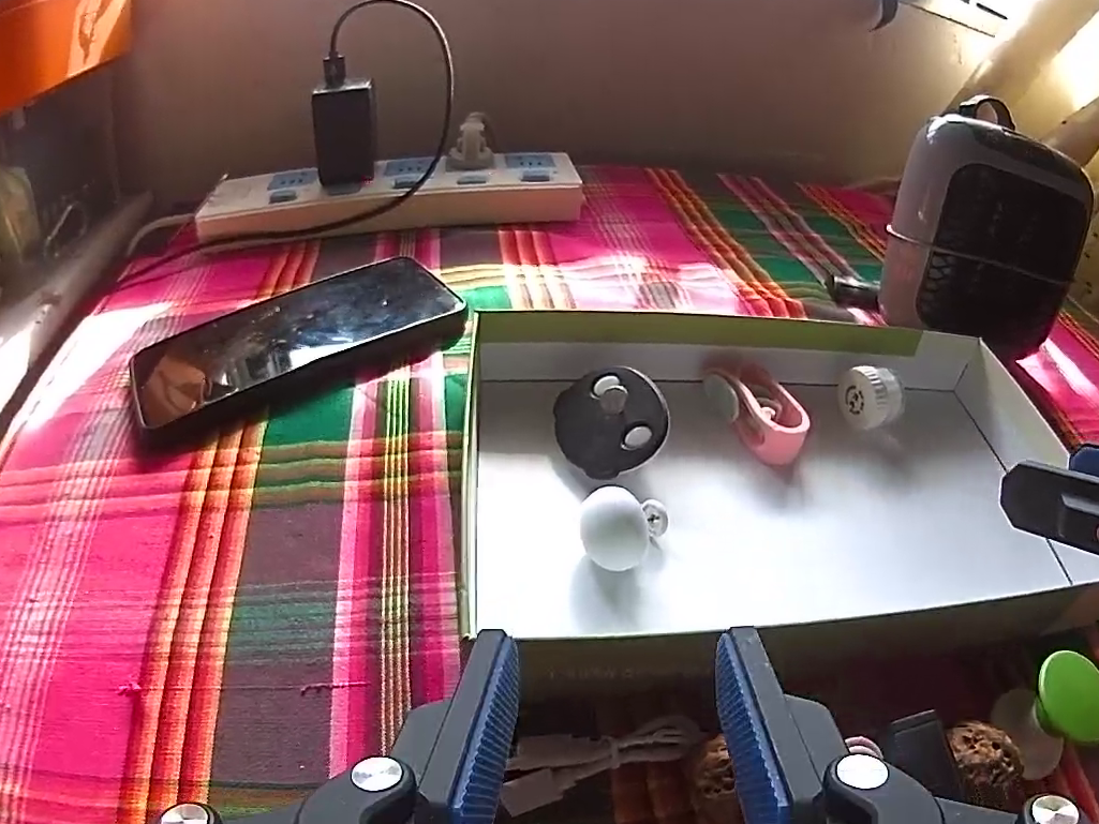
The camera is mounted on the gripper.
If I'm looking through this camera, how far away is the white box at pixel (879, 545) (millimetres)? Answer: The depth is 232 millimetres.
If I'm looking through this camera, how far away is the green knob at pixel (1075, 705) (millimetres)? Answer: The depth is 154 millimetres.
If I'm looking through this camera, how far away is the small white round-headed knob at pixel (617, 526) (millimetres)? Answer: The depth is 198 millimetres.
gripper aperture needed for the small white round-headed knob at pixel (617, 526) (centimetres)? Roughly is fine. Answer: Roughly 2 centimetres.
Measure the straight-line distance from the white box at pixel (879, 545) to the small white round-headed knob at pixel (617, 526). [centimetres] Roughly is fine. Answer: About 10 centimetres, straight-line.
